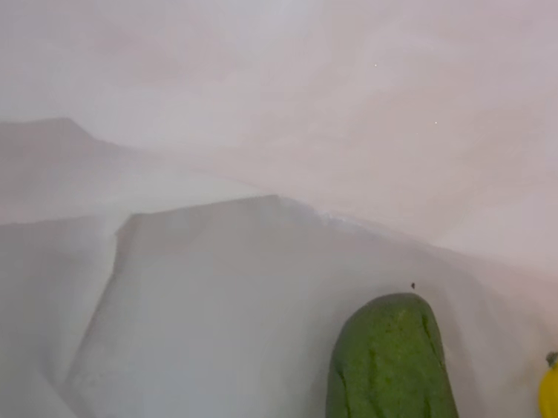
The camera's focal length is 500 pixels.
The actual distance between the spot at pixel 440,291 and the spot at pixel 335,317 is close to 5cm.
The 3D distance between the spot at pixel 548,342 and the spot at pixel 470,324 comes to 4cm.
The direct distance between the spot at pixel 216,333 and the spot at pixel 450,282 works out to 10cm.
The depth of the spot at pixel 548,342 is 20cm.
Seen from the camera, the spot at pixel 216,333 lies at a depth of 20cm.
